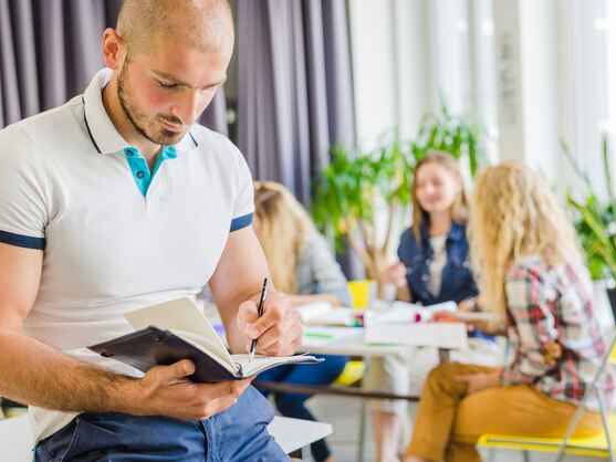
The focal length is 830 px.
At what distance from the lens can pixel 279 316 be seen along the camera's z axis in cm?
158

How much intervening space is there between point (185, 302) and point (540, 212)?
187 centimetres

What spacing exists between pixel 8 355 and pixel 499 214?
1.91 m

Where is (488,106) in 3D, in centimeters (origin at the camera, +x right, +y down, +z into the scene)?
(121, -84, 555)

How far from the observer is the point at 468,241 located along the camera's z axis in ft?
13.1

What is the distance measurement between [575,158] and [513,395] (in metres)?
2.37

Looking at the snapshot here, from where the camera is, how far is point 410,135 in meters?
6.20

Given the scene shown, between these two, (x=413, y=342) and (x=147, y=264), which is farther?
(x=413, y=342)

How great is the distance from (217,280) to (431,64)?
15.1 feet

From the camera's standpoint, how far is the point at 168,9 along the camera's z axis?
1.51 meters

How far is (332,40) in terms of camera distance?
5818mm

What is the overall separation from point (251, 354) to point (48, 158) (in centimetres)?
52

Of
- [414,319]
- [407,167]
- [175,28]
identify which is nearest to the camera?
[175,28]

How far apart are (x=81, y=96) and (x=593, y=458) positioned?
120 inches

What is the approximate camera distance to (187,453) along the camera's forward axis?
59.9 inches

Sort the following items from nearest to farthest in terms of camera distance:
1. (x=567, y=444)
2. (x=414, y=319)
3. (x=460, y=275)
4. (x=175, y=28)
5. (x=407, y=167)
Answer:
(x=175, y=28), (x=567, y=444), (x=414, y=319), (x=460, y=275), (x=407, y=167)

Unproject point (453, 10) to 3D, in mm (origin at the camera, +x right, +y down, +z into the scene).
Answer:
(1049, -1585, 5943)

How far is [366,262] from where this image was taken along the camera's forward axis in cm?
566

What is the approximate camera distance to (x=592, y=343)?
271cm

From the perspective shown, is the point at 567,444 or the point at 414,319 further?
the point at 414,319

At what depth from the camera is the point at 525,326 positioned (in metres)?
2.67

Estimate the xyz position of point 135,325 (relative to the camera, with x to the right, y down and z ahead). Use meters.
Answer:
(-0.28, 0.15, 1.35)

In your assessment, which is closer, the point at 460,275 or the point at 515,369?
the point at 515,369
